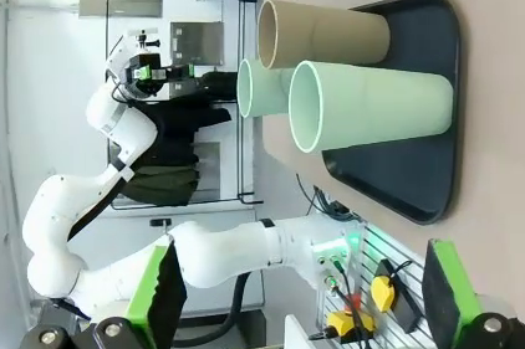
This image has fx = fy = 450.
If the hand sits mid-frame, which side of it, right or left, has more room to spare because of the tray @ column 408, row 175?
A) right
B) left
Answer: B
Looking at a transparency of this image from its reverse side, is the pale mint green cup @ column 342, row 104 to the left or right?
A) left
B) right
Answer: A
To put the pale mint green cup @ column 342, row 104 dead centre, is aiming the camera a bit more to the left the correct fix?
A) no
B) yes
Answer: A
